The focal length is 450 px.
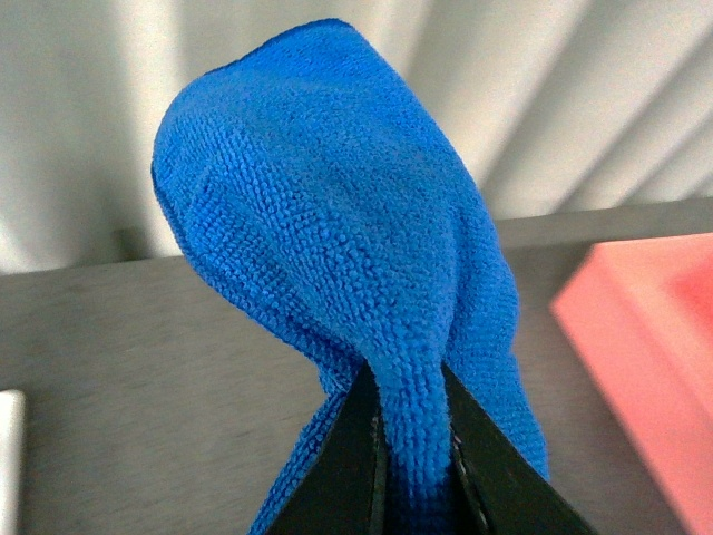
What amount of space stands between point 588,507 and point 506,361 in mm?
363

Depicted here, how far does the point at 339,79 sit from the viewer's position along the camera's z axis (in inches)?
6.78

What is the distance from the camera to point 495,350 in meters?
0.129

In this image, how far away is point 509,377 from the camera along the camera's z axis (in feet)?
0.419

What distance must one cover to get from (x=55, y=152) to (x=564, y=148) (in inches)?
21.46

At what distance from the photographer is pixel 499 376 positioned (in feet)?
0.412

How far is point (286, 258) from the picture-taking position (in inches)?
3.87

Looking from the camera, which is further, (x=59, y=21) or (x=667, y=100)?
(x=667, y=100)

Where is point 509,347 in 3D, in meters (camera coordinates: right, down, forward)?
(0.046, 0.022, 0.133)

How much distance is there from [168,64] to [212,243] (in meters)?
0.268

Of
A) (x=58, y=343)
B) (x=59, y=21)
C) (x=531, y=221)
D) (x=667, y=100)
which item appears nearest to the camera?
(x=59, y=21)

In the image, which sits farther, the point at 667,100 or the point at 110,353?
the point at 667,100

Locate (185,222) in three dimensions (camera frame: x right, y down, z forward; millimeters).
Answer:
(-46, -14, 119)

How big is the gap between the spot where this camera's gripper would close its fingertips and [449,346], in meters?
0.024

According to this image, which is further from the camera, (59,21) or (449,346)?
(59,21)

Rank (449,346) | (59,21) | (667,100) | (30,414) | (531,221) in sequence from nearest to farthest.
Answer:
(449,346) < (59,21) < (30,414) < (667,100) < (531,221)

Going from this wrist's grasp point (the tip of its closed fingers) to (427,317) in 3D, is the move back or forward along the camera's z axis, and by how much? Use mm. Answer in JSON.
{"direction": "back", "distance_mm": 20}

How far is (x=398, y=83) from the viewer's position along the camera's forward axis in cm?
17.7

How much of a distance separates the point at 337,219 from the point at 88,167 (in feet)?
1.316

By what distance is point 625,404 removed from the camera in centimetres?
44.7

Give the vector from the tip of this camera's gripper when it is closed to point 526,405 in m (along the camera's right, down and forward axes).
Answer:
(0.040, 0.016, 0.024)

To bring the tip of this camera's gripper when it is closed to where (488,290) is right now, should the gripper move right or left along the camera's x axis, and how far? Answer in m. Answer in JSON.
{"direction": "right", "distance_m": 0.031}

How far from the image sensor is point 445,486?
2.71 inches

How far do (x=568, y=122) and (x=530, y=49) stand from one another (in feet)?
0.479

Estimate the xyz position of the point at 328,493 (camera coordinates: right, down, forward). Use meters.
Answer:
(-0.004, 0.029, 0.059)

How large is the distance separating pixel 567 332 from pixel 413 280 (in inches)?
19.33

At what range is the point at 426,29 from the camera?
1.262 ft
